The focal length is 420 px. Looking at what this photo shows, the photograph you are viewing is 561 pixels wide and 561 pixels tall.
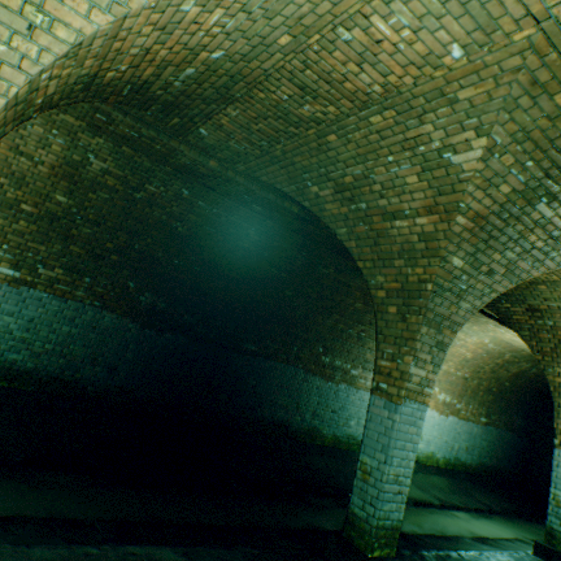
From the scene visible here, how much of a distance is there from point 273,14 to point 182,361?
270 inches

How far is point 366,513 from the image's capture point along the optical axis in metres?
4.66

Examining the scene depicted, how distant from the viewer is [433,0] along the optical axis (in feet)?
8.97

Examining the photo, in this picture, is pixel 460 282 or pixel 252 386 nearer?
pixel 460 282

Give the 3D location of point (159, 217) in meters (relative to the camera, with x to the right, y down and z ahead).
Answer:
(-2.24, -1.17, 7.48)

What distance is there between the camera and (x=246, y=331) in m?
9.32

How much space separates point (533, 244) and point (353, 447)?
8.24 meters

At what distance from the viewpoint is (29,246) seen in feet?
22.3

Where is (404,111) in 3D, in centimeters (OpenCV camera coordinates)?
(111, -154, 380)

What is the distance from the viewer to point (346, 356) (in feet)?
36.3

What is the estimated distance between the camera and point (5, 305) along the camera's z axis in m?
6.67

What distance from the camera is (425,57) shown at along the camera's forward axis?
321cm

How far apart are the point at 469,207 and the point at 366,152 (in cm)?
117

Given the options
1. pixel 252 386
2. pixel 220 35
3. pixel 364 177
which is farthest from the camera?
pixel 252 386

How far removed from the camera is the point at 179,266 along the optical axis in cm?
818

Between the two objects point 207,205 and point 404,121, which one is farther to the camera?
point 207,205

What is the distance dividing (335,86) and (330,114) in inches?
17.5

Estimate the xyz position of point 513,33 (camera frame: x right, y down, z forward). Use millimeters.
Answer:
(1554, -1663, 2828)

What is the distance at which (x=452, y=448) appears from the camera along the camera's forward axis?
14.0m

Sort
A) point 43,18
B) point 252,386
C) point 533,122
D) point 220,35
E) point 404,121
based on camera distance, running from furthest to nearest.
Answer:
point 252,386 > point 404,121 > point 533,122 > point 220,35 > point 43,18

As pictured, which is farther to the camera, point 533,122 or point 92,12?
point 533,122

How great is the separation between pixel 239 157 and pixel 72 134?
104 inches

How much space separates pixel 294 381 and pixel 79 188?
640 centimetres
